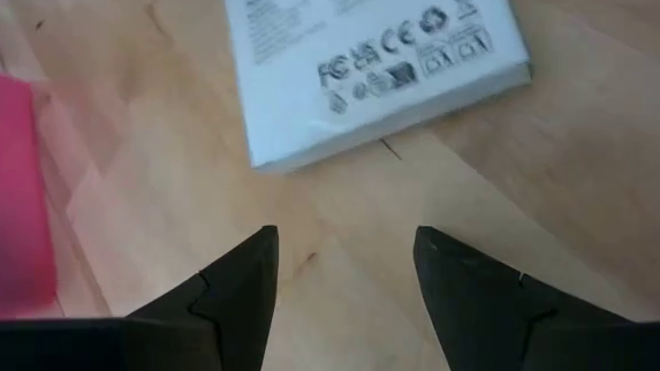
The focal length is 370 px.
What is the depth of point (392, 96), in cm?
9.7
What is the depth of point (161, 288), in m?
0.176
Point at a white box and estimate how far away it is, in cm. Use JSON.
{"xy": [376, 46], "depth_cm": 10.1}
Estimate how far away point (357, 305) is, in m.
0.120
